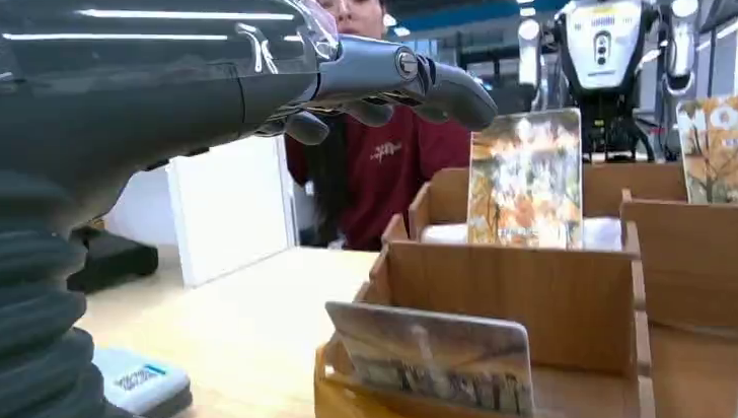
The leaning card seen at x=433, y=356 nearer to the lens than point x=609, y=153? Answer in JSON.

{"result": true}

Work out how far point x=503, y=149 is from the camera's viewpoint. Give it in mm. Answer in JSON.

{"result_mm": 212}

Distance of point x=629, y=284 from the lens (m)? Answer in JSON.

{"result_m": 0.146}

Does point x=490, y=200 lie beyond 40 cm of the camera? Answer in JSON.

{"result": false}

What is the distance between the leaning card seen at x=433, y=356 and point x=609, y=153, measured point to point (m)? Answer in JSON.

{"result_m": 1.971}

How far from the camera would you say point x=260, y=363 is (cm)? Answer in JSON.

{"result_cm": 30.9}

